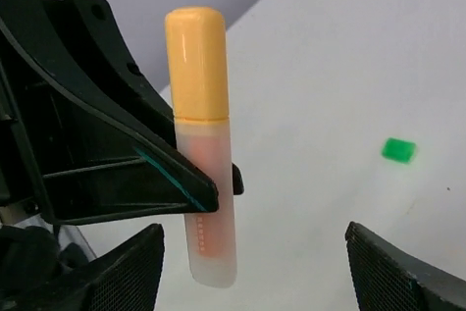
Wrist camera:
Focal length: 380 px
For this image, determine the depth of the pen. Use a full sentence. From where the picture was taken, the pen is about 15 cm away.
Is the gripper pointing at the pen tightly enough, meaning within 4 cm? Yes
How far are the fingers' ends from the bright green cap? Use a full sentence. The separation between the fingertips and the bright green cap measures 34 cm.
